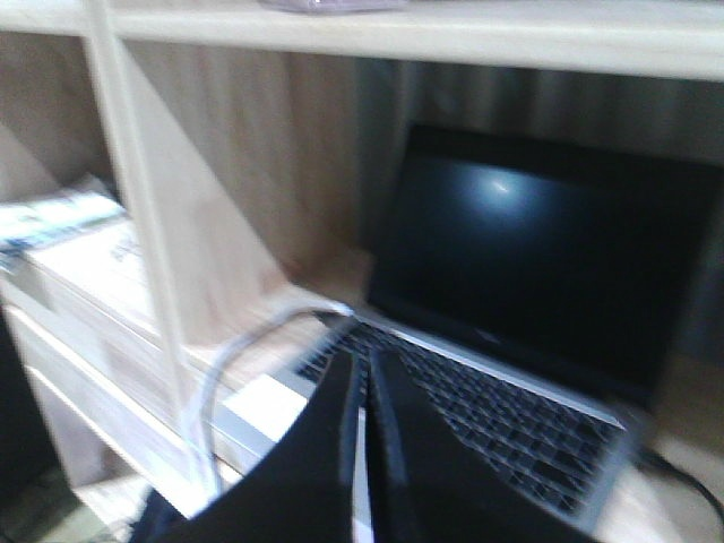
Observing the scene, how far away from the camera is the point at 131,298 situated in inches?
27.34

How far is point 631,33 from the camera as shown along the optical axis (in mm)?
231

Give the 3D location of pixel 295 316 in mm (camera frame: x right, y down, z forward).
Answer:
(-78, 71, 639)

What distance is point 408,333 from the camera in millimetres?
585

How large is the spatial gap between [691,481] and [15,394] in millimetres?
1370

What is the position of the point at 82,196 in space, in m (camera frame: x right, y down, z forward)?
(-0.493, -0.102, 0.981)

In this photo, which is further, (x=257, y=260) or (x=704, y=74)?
(x=257, y=260)

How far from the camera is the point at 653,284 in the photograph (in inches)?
18.82

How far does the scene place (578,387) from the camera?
0.508 meters

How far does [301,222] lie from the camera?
2.307 ft

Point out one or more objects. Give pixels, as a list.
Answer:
- phone (334, 6)

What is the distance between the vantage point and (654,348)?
1.567 ft

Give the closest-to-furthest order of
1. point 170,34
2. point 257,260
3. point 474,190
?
point 170,34 < point 474,190 < point 257,260

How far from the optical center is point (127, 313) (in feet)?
2.177

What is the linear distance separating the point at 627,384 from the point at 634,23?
0.348 meters

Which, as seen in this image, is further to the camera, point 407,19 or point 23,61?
point 23,61

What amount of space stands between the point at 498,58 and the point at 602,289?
11.97 inches

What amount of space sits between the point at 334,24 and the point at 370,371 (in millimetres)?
253
